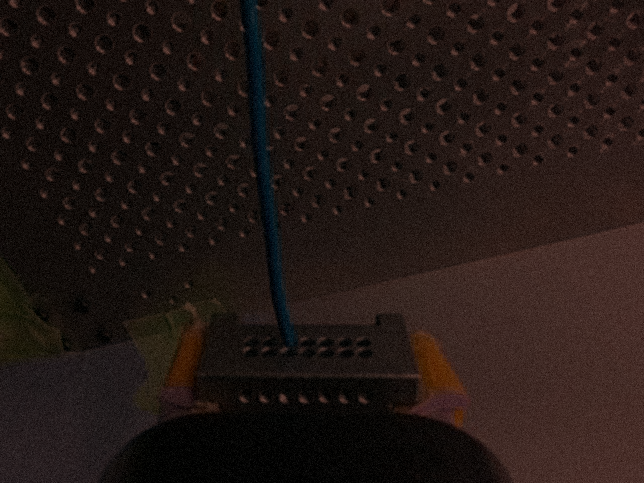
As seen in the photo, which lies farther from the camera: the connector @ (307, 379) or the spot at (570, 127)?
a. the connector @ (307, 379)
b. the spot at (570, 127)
b
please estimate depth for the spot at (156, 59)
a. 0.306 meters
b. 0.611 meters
a
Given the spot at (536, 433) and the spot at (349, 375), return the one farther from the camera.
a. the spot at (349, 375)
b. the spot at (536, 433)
b
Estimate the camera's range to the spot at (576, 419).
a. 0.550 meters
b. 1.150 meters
a
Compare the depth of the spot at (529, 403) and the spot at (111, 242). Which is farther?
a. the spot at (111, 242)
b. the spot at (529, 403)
b
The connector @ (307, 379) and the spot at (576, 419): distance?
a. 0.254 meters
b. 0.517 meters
b
